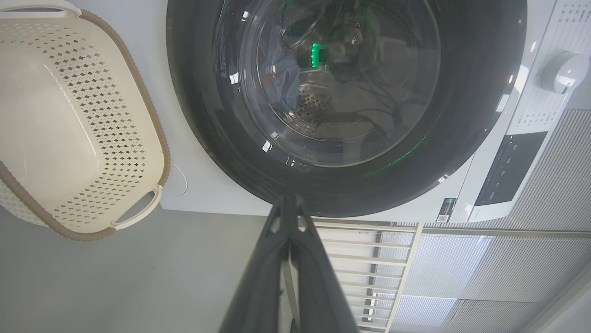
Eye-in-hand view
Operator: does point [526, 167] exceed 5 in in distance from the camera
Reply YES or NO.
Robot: YES
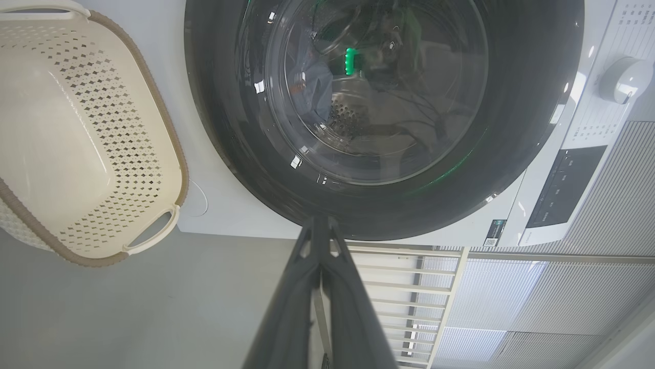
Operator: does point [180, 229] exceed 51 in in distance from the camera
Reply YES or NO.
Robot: NO
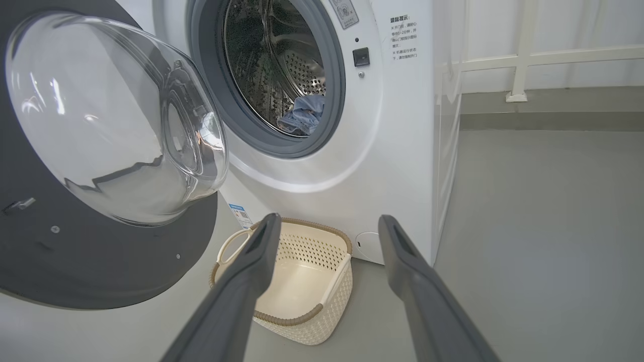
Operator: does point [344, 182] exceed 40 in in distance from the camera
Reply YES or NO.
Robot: NO
